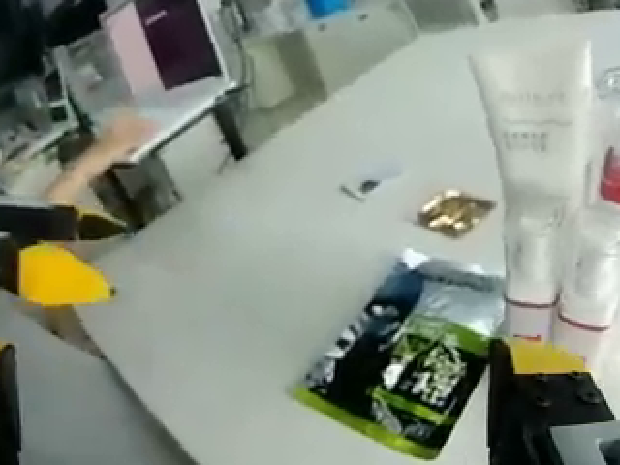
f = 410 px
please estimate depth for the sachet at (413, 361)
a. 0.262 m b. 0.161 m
a
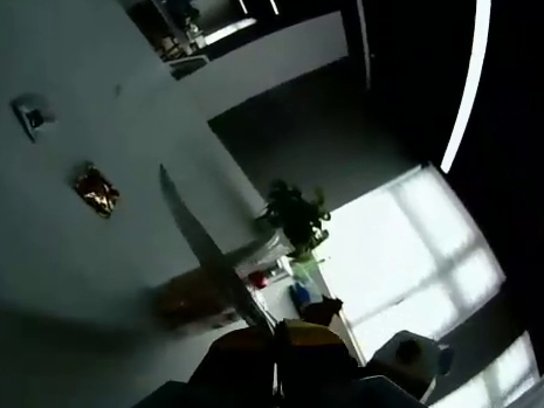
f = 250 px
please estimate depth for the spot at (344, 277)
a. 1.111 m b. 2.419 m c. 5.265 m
b
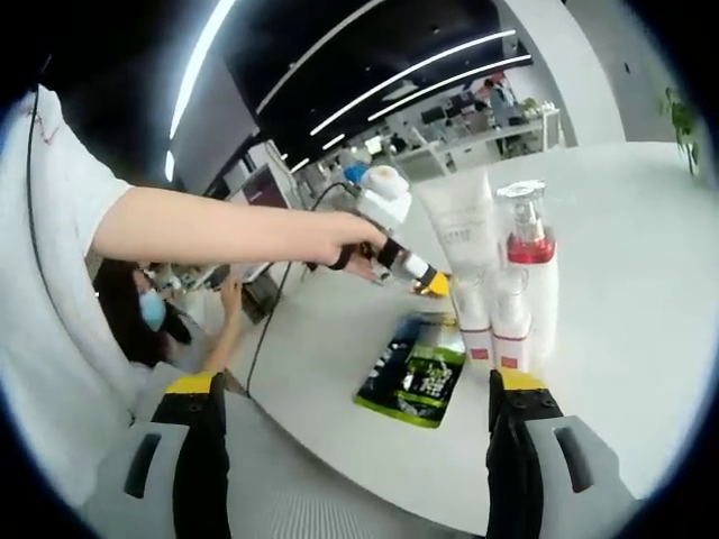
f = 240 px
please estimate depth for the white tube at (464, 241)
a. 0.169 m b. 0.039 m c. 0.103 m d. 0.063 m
a
